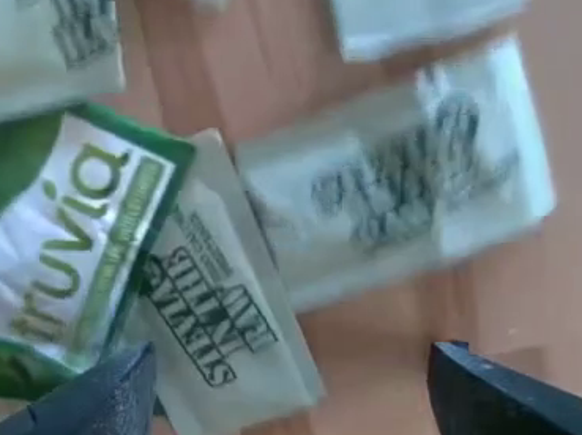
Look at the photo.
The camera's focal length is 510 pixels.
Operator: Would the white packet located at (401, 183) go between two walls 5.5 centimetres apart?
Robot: Yes
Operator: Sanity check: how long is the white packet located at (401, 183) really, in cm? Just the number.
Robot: 6
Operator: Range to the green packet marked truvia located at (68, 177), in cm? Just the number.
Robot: 10
